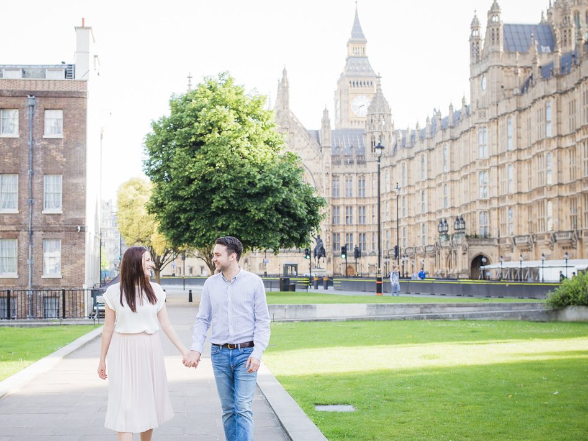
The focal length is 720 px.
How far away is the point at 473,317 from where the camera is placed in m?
27.5

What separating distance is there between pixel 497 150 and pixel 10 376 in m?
69.2

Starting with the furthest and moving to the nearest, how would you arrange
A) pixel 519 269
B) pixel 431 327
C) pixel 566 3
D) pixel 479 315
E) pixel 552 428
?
pixel 566 3 → pixel 519 269 → pixel 479 315 → pixel 431 327 → pixel 552 428

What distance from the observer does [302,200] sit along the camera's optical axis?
3867cm

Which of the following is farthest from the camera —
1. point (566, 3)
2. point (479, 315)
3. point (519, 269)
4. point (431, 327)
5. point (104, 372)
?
point (566, 3)

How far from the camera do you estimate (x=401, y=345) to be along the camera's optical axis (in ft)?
56.7

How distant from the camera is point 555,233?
2439 inches

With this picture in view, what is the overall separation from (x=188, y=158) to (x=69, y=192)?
24.5 feet

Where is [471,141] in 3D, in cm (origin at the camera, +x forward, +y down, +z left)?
(7984, -844, -1899)

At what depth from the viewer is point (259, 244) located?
3647cm

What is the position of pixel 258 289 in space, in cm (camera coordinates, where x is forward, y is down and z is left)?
(612, 59, 31)

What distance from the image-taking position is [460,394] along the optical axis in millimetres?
9815

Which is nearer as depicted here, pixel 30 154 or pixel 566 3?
pixel 30 154

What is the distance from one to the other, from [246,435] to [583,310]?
22781 mm

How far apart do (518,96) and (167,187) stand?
149 feet

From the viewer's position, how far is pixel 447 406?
8.93 meters

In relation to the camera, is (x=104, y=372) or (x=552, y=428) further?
(x=552, y=428)

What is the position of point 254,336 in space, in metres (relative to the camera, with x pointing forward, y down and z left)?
(6.10, 0.99, 0.34)

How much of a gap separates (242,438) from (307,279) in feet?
195

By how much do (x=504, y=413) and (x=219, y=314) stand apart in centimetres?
410

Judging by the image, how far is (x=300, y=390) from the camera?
1033 centimetres

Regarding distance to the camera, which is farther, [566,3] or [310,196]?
[566,3]

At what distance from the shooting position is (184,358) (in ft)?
19.9
